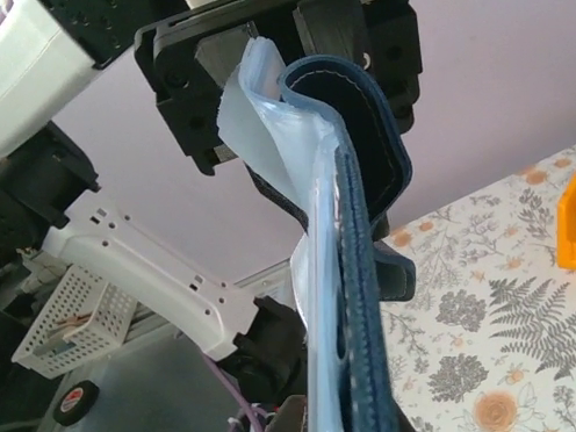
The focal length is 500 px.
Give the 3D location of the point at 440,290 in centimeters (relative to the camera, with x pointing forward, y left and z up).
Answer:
(59.8, -18.9, -9.3)

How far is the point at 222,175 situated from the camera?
770 millimetres

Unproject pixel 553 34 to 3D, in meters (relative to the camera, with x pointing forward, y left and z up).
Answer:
(0.627, -0.345, 0.237)

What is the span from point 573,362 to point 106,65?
1.475 feet

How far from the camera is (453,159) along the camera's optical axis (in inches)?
28.66

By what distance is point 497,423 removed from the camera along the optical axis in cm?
43.0

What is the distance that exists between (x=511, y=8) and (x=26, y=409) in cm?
183.1

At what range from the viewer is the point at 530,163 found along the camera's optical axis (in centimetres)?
72.6

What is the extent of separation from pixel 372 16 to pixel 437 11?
19.35 inches

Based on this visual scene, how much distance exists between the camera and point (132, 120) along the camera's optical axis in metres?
0.732

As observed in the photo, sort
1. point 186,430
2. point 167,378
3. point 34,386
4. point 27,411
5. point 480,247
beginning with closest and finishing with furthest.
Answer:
point 480,247
point 186,430
point 167,378
point 27,411
point 34,386

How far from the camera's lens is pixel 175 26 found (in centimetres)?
18.0

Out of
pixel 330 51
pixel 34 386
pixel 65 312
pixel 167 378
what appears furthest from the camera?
pixel 34 386

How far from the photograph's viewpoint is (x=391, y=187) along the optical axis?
5.01 inches

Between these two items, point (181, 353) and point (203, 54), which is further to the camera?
point (181, 353)

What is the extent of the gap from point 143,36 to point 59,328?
0.865m

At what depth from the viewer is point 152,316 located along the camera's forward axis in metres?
0.963

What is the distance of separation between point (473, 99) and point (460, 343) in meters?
0.346

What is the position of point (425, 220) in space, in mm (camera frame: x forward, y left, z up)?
(726, -205, -6)

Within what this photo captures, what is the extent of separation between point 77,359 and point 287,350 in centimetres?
62.2

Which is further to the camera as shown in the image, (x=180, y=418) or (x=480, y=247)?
(x=180, y=418)

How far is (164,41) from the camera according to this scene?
0.584 ft

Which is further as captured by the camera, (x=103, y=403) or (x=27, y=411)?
(x=27, y=411)
